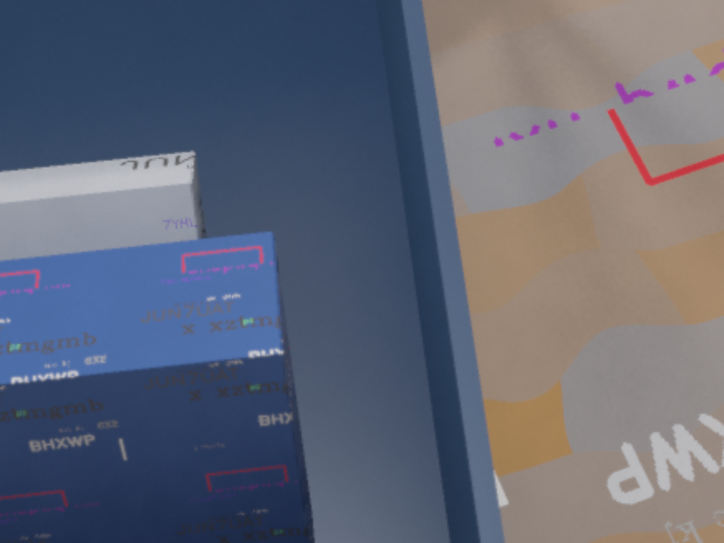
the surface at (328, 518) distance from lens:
71cm
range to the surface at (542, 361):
74cm
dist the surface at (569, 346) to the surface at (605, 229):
6cm
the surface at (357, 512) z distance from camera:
71cm
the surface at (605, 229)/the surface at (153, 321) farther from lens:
the surface at (605, 229)
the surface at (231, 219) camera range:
78cm
